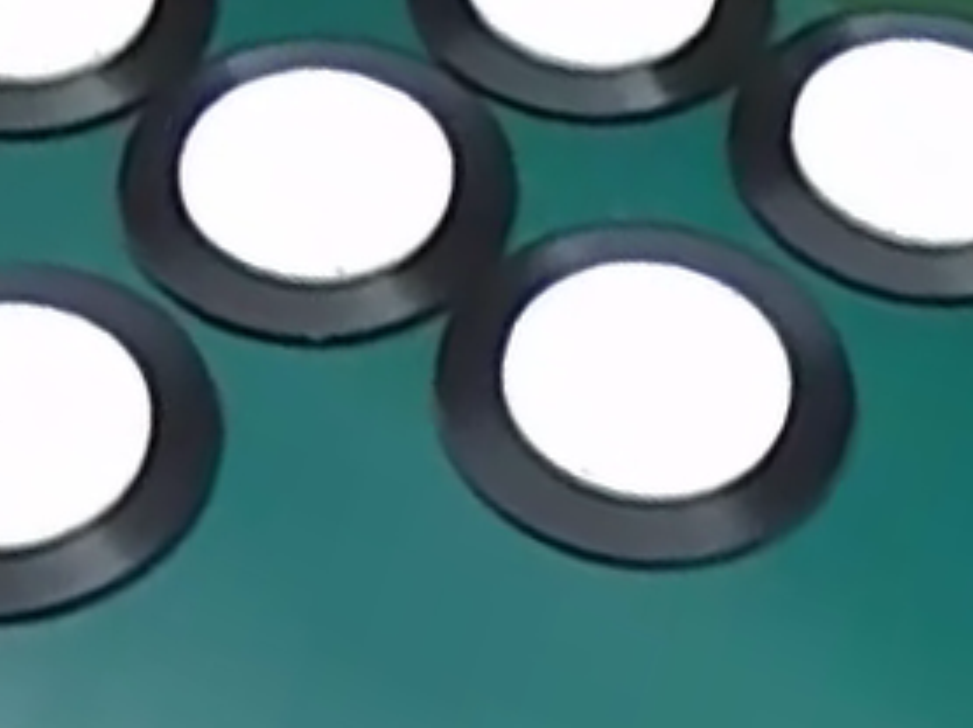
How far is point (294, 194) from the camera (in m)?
0.557
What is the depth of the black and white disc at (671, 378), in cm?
53.7
